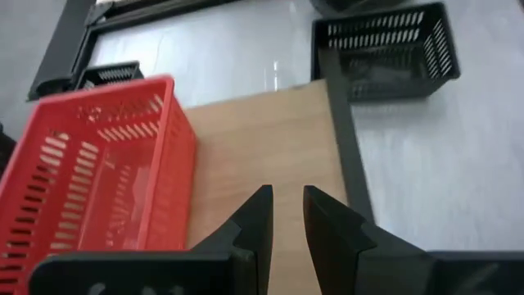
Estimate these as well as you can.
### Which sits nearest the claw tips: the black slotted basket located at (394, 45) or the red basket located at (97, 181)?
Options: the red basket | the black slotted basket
the red basket

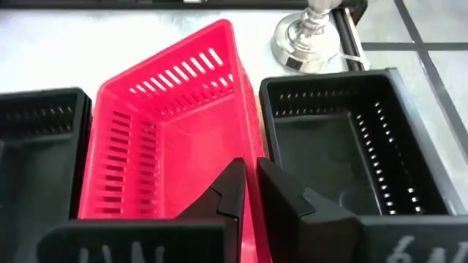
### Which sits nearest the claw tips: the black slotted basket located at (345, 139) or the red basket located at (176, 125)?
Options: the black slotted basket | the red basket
the red basket

